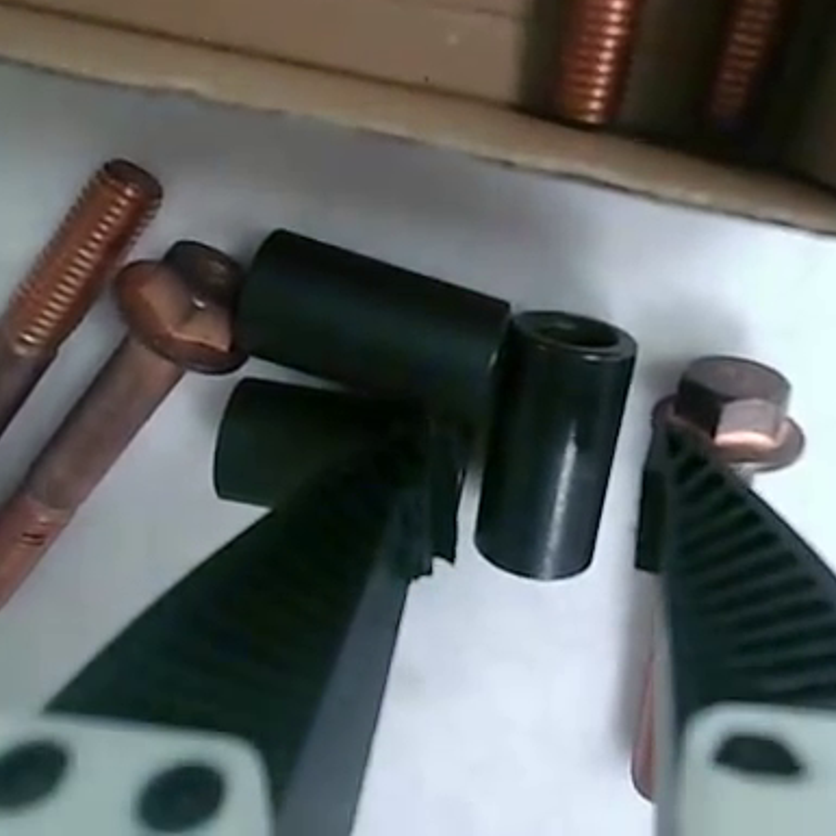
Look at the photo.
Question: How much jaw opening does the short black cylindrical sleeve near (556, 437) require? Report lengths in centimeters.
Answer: 1.7 cm.

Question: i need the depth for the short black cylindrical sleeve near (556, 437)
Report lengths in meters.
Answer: 0.125 m.

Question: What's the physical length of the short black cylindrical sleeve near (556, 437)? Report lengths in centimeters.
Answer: 3.6 cm.

